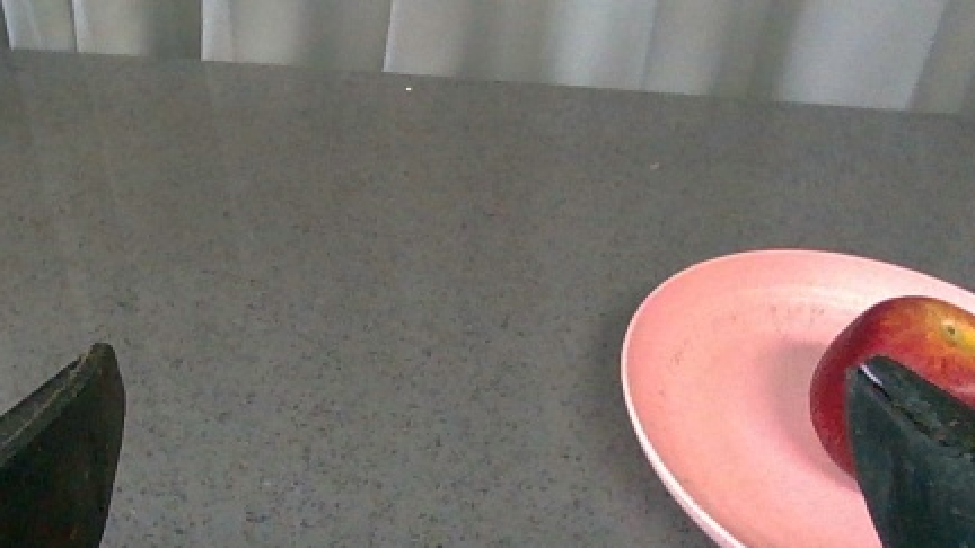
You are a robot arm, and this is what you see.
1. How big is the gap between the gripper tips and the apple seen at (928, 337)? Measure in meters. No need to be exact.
0.34m
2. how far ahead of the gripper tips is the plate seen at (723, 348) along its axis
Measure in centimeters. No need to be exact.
28cm
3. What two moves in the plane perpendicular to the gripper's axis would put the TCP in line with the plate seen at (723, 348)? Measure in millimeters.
right by 161mm / down by 230mm
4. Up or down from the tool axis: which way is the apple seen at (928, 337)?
down
